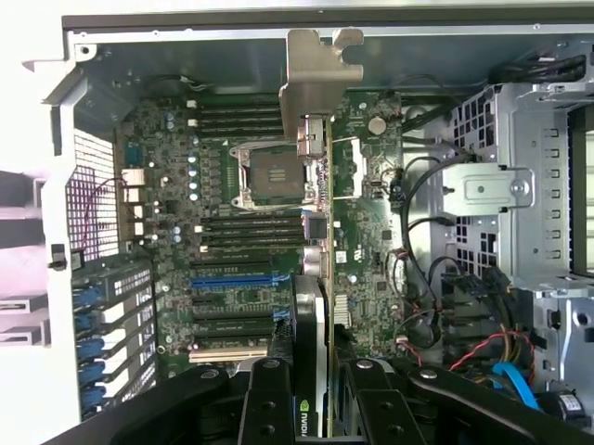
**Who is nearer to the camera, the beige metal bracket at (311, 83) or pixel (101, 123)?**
The beige metal bracket at (311, 83)

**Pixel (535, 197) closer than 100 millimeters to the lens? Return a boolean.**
False

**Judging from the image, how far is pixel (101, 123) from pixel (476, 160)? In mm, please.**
355 millimeters

